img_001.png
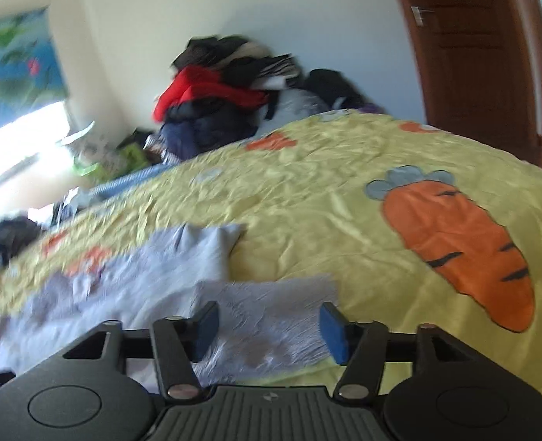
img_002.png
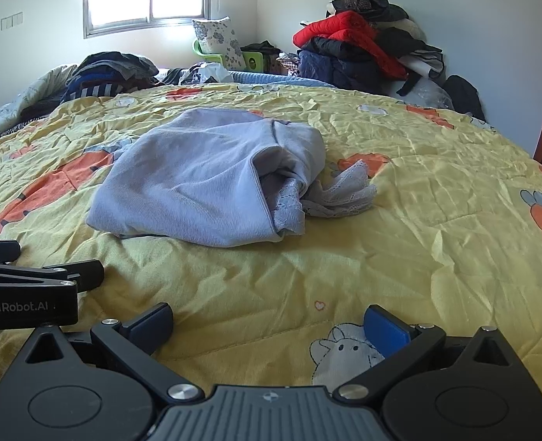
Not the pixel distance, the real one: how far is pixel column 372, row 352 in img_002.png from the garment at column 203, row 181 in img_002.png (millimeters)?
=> ~157 millimeters.
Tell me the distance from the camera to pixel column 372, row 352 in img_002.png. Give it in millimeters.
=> ~120 millimeters.
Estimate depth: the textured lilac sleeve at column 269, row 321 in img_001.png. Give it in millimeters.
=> ~172 millimeters.
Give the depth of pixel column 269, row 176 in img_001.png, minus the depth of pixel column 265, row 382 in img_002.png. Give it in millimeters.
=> 306 millimeters.
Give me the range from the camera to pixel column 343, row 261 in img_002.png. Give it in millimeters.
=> ~171 millimeters.
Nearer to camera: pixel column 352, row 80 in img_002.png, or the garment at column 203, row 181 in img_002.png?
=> The garment at column 203, row 181 in img_002.png.
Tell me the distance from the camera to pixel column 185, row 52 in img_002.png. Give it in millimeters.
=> ~2079 millimeters.
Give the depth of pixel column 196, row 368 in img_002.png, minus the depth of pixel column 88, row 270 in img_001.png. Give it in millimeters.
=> -227 millimeters.
